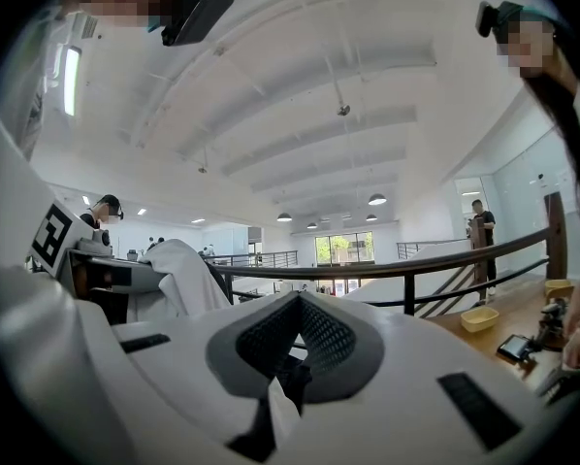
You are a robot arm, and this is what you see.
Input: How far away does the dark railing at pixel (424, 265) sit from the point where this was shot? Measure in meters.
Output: 0.67 metres
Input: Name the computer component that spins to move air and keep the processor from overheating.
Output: The cooling fan
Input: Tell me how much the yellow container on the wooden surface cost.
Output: I can't tell the price of the yellow container from a photo.
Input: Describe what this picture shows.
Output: A fisheye view from a gripper shows a bright white room with a high ceiling, dark railings, a few people, and a wooden surface with assorted items on the right.
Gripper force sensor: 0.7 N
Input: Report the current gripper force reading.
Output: 0.7 N
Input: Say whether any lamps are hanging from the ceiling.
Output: Yes, several are.
